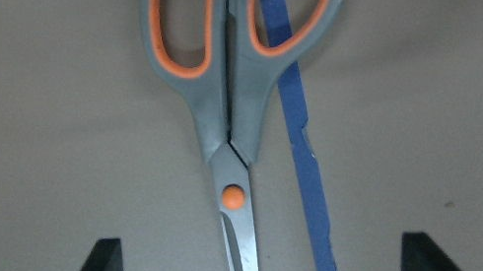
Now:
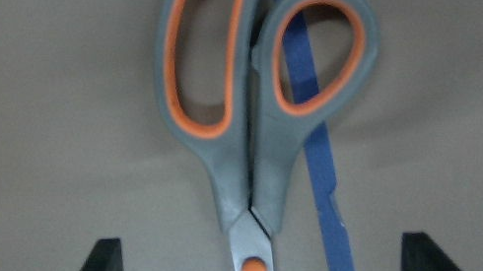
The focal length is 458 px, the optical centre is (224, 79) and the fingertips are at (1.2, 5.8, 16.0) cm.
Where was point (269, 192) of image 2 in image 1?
[245, 126]
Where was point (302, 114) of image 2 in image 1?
[275, 55]
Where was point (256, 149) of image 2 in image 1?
[234, 88]
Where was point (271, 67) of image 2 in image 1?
[246, 13]
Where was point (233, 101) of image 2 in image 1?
[212, 44]
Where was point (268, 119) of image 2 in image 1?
[244, 60]
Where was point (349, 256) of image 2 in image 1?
[319, 184]
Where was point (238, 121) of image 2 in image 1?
[217, 63]
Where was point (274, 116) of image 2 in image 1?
[250, 57]
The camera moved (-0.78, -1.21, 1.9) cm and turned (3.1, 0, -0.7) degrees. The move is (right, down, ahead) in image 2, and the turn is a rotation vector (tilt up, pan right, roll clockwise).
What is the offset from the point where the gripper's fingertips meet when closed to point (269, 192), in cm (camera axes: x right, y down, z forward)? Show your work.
Same point in image 1: (245, 126)
Lens distortion: small
With the camera's turn undone = (245, 126) rotated by (-3.1, 0, 0.7) degrees = (244, 151)
Shift in y = 151 − 192 = -41 px
Pixels from centre = 151 − 79 = 72 px
Depth = (focal length × move down − pixels from centre × move ahead) ÷ shift = (458 × (-1.21) − 72 × 1.9) ÷ (-41) = (-554.18 − 136.8) ÷ (-41) = -690.98 ÷ (-41) = 16.9 cm
Right of the camera = (x − centre x) × depth ÷ focal length = (269 − 224) × 16.9 ÷ 458 = 1.7 cm
Down from the camera = (y − centre y) × depth ÷ focal length = (192 − 79) × 16.9 ÷ 458 = 4.2 cm
From the fingertips = (right, down, depth) − fingertips = (1.7, 4.2, 16.9) − (1.2, 5.8, 16.0) = (0.5, -1.6, 0.9) cm
Between the fingers? maybe
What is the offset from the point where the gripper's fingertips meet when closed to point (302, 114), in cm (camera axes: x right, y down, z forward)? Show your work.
Same point in image 1: (275, 55)
Lens distortion: small
With the camera's turn undone = (275, 55) rotated by (-3.1, 0, 0.7) degrees = (275, 80)
Shift in y = 80 − 114 = -34 px
Pixels from centre = 80 − 79 = 1 px
Depth = (focal length × move down − pixels from centre × move ahead) ÷ shift = (458 × (-1.21) − 1 × 1.9) ÷ (-34) = (-554.18 − 1.9) ÷ (-34) = -556.08 ÷ (-34) = 16.4 cm
Right of the camera = (x − centre x) × depth ÷ focal length = (302 − 224) × 16.4 ÷ 458 = 2.8 cm
Down from the camera = (y − centre y) × depth ÷ focal length = (114 − 79) × 16.4 ÷ 458 = 1.3 cm
From the fingertips = (right, down, depth) − fingertips = (2.8, 1.3, 16.4) − (1.2, 5.8, 16.0) = (1.6, -4.5, 0.4) cm
Between the fingers? no
